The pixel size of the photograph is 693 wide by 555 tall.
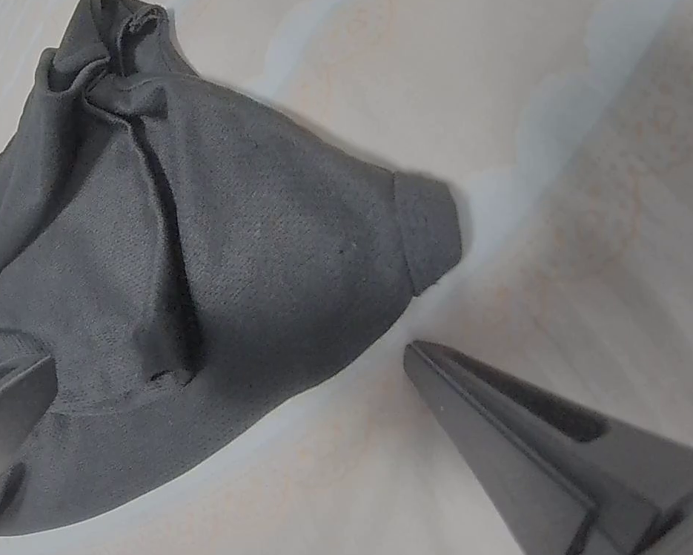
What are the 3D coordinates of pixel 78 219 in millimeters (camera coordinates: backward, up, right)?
(-123, 18, -102)

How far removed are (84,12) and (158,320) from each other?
140 millimetres

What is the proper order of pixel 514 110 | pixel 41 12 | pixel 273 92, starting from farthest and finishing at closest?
1. pixel 41 12
2. pixel 273 92
3. pixel 514 110

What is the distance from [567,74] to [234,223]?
0.092m

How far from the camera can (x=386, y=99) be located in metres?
0.096

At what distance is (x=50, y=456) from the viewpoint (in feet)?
0.419

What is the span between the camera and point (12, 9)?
22.1 cm

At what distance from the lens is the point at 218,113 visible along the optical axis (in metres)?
0.105

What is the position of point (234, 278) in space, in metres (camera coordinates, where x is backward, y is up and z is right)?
(-0.101, -0.001, -0.029)

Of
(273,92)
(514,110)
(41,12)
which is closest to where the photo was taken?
(514,110)

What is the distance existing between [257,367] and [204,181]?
55mm

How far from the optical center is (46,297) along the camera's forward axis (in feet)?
0.415

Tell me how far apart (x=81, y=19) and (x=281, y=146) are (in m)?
0.119

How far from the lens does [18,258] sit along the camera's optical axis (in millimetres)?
138

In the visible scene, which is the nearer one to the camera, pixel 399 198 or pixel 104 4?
pixel 399 198

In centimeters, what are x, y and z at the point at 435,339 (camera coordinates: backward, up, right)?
(-9.3, -1.4, 2.0)

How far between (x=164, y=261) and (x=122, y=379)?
0.043 m

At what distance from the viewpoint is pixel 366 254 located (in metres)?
0.091

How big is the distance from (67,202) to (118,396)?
8.1 centimetres

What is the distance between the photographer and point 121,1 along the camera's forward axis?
5.04 inches

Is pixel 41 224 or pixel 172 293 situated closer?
pixel 172 293

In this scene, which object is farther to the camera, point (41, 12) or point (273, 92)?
point (41, 12)

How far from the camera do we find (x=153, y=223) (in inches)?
4.29
